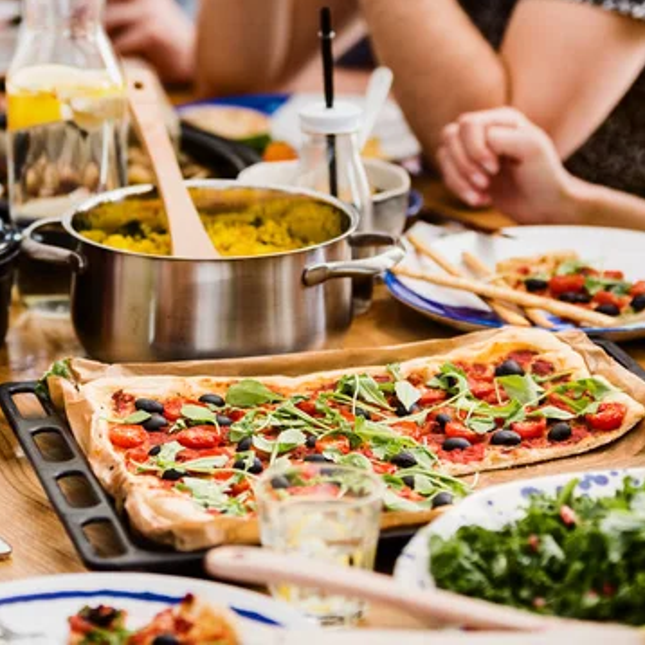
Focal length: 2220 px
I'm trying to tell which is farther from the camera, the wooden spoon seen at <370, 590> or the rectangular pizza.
Farther: the rectangular pizza
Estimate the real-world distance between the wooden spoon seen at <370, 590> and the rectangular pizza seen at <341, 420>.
I get 0.37 m.
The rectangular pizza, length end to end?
Probably 0.37 m.
